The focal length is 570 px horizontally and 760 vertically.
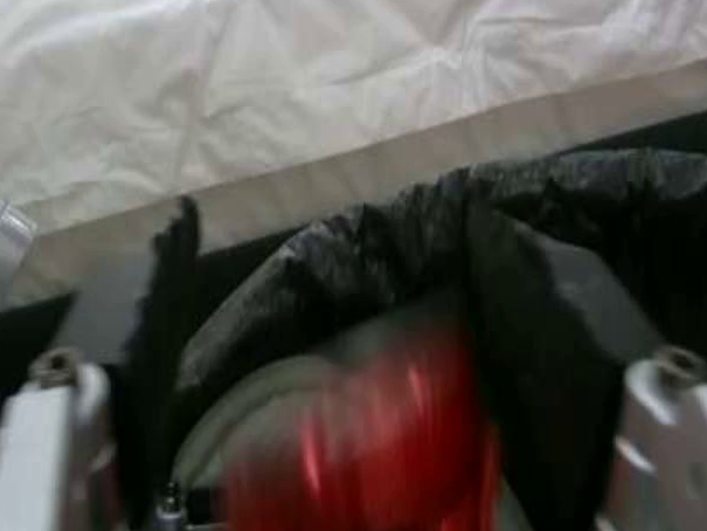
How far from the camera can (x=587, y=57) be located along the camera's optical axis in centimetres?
52.2

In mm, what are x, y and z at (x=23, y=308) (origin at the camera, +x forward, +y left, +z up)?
(481, 293, -29)

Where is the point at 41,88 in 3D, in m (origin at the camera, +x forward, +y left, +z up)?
(0.454, 0.263, 0.113)

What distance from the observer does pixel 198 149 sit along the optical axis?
0.47m

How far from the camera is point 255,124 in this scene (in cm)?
46.9

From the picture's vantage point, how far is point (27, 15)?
18.36 inches

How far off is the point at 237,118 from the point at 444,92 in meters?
0.18

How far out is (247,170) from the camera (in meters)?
0.47

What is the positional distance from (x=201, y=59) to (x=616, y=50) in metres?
0.36

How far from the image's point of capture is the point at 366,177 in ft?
1.66

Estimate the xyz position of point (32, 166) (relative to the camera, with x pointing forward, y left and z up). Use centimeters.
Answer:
(45.0, 26.8, 6.2)

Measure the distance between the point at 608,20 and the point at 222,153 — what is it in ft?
1.15

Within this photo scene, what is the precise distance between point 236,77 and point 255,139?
4.2cm

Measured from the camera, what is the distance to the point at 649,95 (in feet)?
1.83

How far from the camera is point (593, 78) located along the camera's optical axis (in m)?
0.53

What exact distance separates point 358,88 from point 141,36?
0.19m

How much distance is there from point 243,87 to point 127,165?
10.9 cm

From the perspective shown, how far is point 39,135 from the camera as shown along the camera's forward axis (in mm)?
451
